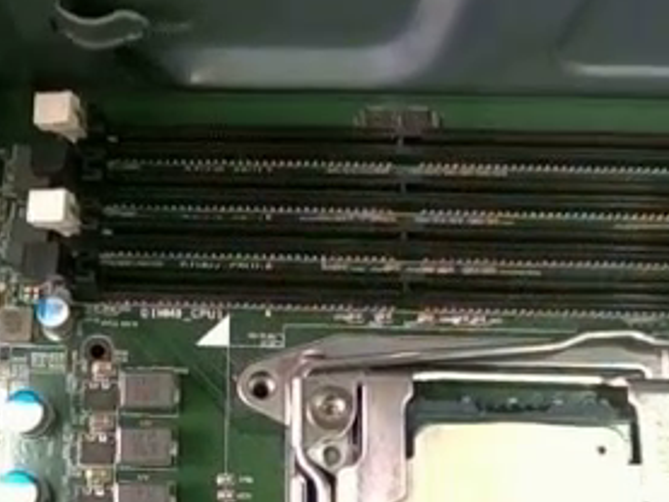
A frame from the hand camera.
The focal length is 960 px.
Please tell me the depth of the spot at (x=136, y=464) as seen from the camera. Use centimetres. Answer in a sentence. The z-distance from the camera to the spot at (x=136, y=464) is 17.3 cm.
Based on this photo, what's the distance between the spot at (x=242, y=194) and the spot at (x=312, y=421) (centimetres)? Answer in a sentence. The actual distance between the spot at (x=242, y=194) and the spot at (x=312, y=421) is close to 4.7 cm.
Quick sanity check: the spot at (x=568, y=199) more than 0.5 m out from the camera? Nope.
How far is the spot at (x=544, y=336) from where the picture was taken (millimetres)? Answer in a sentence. In camera coordinates, the spot at (x=544, y=336) has a depth of 191 mm.
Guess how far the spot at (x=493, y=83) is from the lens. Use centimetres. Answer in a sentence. The spot at (x=493, y=83) appears at a camera distance of 20.7 cm.
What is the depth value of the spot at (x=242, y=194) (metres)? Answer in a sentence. From the lens, the spot at (x=242, y=194) is about 0.193 m away.
